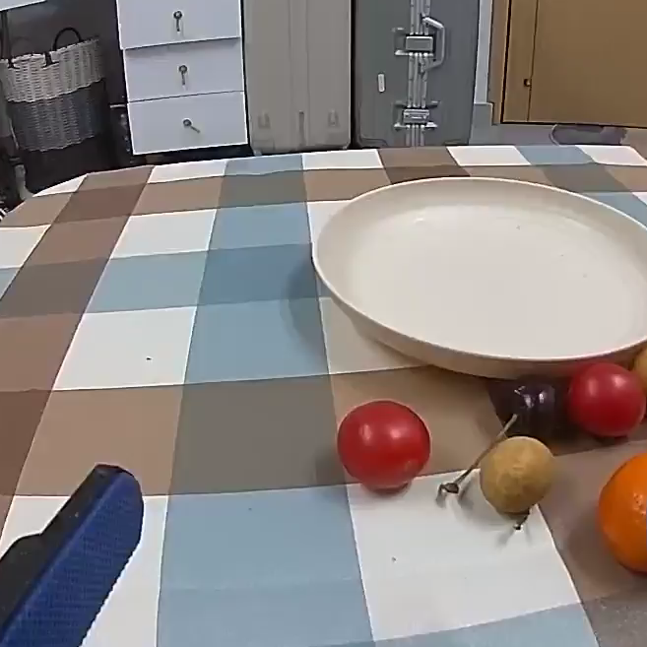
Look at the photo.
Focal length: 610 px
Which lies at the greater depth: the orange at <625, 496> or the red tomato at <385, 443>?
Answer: The red tomato
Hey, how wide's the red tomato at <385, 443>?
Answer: Approximately 3.2 cm
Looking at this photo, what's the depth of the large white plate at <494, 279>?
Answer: Approximately 34.0 cm
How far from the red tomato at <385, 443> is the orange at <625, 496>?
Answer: Approximately 8.3 cm
